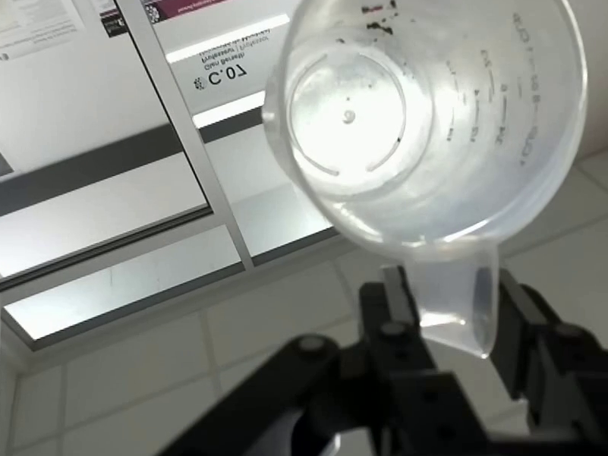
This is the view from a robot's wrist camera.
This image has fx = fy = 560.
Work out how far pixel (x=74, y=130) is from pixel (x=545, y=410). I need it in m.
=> 2.71
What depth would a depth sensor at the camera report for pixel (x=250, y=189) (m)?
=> 3.01
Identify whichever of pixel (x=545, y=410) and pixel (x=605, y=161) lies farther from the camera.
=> pixel (x=605, y=161)
